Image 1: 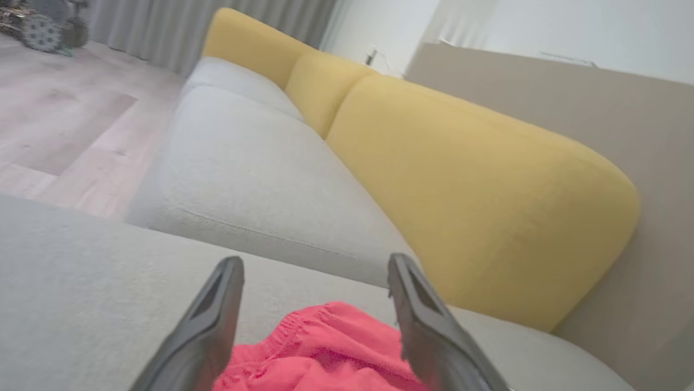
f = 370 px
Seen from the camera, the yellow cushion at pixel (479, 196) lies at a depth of thirty-one inches.
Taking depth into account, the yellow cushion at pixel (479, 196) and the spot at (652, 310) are fifteen inches apart.
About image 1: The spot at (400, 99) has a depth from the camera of forty-eight inches.
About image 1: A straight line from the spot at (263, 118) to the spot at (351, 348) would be forty-two inches long.
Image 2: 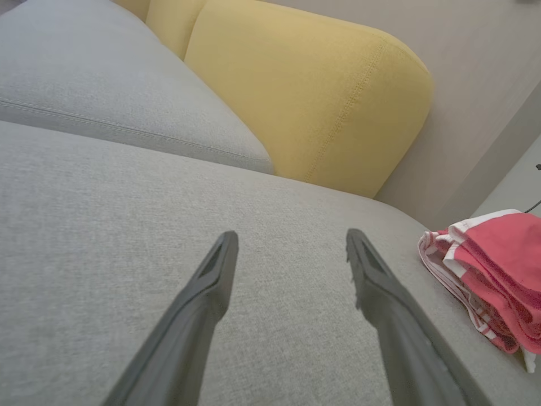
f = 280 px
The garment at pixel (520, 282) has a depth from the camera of ten inches.
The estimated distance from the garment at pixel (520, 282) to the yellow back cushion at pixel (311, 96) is twenty inches.
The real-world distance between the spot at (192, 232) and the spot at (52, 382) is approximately five inches.
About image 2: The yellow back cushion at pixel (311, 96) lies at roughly twenty-four inches from the camera.
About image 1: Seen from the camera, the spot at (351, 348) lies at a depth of eleven inches.
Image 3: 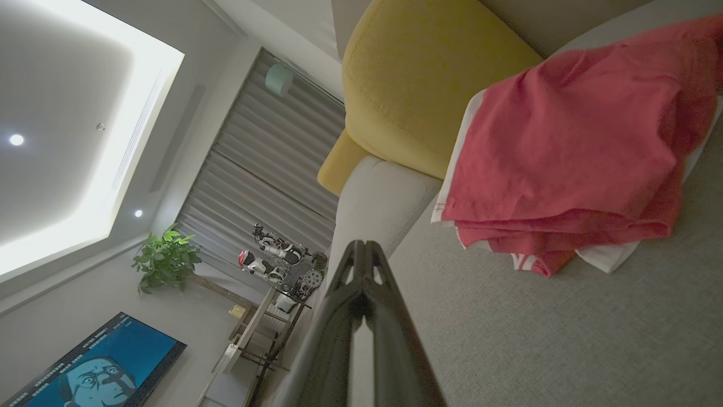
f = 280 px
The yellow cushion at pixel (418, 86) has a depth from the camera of twenty-two inches.
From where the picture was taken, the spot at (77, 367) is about eighty-two inches away.
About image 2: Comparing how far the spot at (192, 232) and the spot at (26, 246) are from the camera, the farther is the spot at (192, 232).
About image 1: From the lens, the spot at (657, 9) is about forty-eight inches away.
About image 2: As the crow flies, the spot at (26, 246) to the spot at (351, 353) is eight inches.
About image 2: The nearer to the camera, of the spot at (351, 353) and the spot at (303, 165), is the spot at (351, 353).
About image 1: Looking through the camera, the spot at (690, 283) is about twenty-seven inches away.
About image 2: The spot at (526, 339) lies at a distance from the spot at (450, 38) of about thirty inches.
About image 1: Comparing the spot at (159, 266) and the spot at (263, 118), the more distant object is the spot at (263, 118).
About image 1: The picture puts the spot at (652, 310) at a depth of twenty-nine inches.
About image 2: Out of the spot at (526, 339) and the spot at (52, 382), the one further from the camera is the spot at (526, 339).
